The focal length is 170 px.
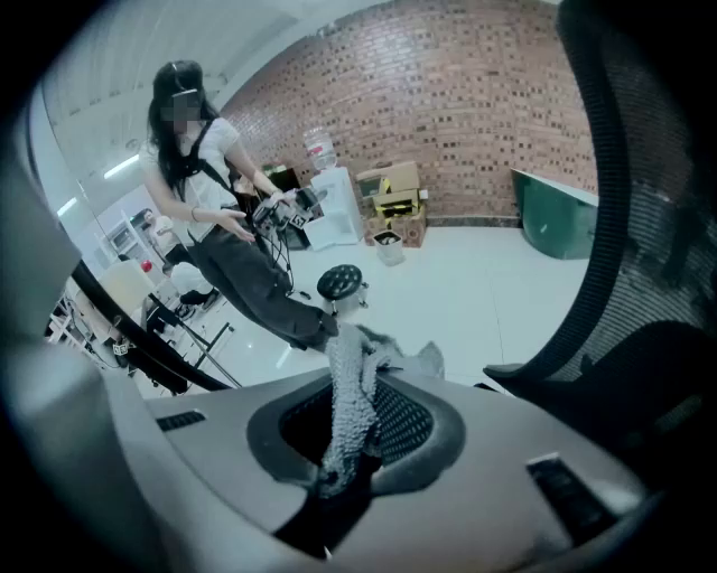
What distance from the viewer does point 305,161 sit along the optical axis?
187.3cm

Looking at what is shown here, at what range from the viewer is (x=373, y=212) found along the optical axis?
1827 millimetres

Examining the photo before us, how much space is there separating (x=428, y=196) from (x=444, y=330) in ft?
4.914

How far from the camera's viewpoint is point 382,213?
1.653m

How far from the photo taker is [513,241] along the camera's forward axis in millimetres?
1371

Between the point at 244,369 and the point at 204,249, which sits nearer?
the point at 204,249

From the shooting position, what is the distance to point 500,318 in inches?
36.26

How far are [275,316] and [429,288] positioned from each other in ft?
3.611

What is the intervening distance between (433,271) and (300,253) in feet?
5.743

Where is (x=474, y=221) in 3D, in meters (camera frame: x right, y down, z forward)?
(1.324, -0.746, 1.655)

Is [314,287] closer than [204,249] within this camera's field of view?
No

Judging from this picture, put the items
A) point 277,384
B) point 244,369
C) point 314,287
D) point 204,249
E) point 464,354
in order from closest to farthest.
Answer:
point 277,384
point 204,249
point 464,354
point 244,369
point 314,287

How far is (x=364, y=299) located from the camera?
136.8cm

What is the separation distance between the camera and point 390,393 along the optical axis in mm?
74

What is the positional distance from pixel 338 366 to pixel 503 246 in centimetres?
198.2

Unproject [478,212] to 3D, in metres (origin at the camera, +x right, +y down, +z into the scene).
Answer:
(1.345, -0.830, 1.580)

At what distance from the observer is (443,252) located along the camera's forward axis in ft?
5.034
